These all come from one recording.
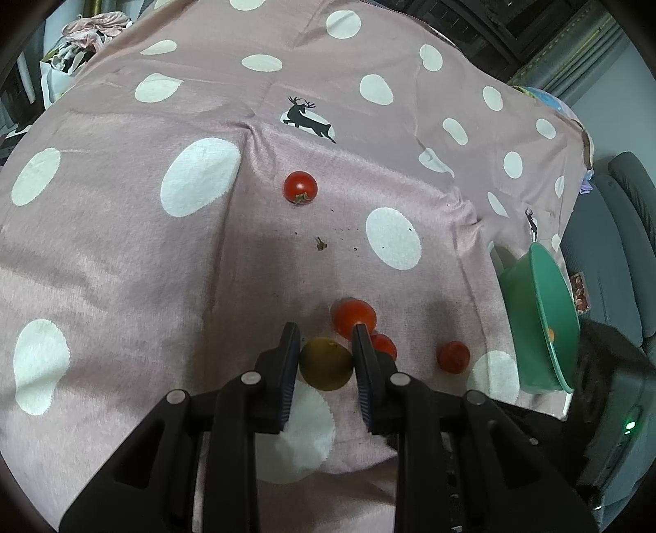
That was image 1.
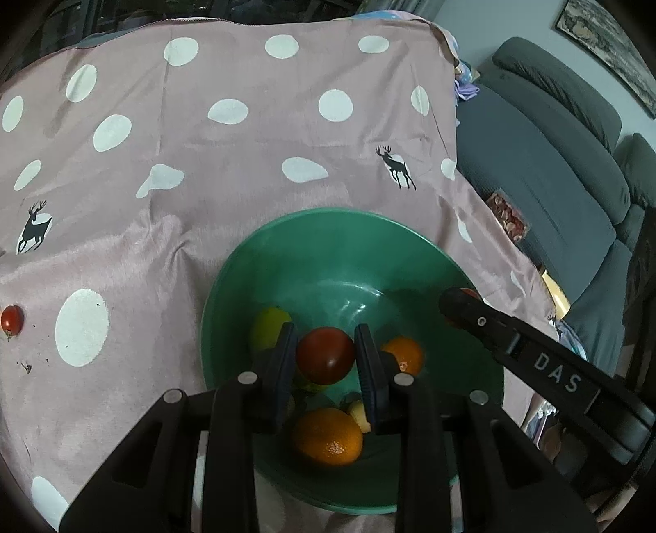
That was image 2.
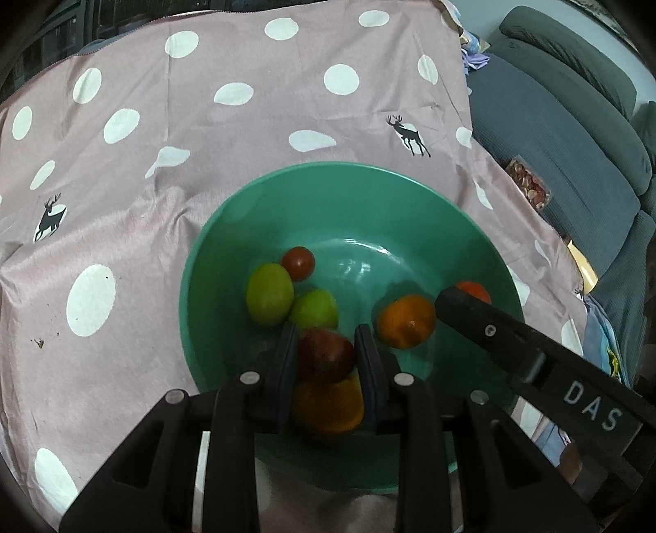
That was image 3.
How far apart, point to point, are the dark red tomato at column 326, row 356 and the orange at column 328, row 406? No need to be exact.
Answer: The Euclidean distance from the dark red tomato at column 326, row 356 to the orange at column 328, row 406 measures 33 mm.
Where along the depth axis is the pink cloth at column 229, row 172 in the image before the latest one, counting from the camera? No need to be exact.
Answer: The pink cloth at column 229, row 172 in the image before the latest one has a depth from the camera of 283 mm.
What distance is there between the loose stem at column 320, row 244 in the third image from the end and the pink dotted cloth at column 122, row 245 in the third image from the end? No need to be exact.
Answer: The loose stem at column 320, row 244 in the third image from the end and the pink dotted cloth at column 122, row 245 in the third image from the end are 150 mm apart.
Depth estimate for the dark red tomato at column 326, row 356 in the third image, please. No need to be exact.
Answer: The dark red tomato at column 326, row 356 in the third image sits 102 mm from the camera.
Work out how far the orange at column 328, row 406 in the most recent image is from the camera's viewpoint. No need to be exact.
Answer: The camera is separated from the orange at column 328, row 406 in the most recent image by 112 mm.
